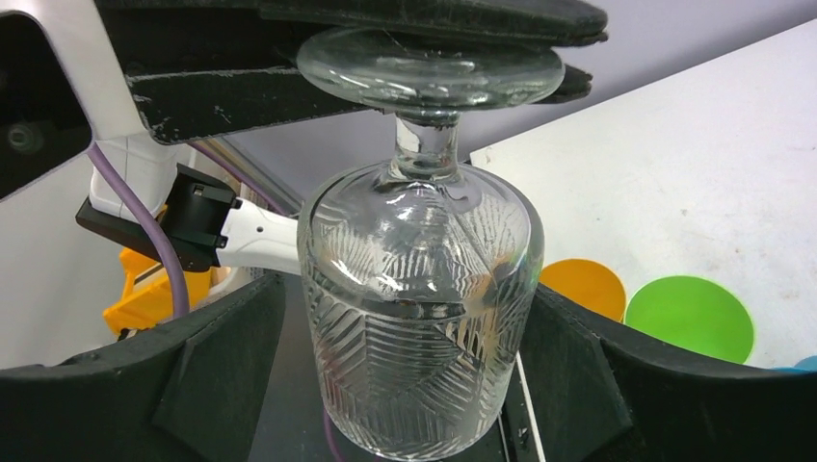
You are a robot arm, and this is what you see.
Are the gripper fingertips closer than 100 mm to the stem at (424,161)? Yes
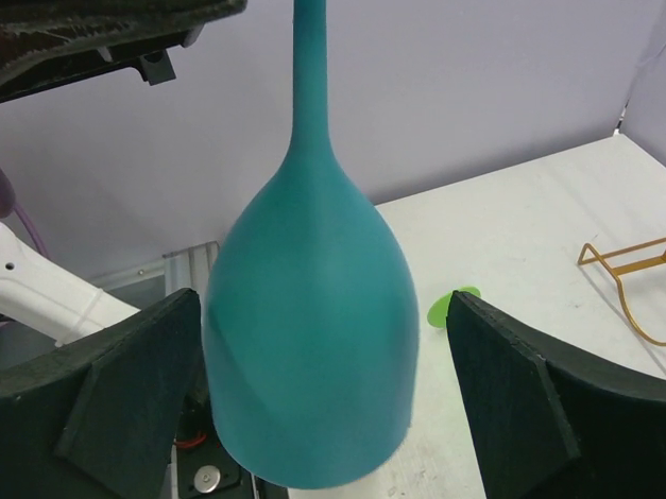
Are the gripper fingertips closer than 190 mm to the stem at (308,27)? Yes
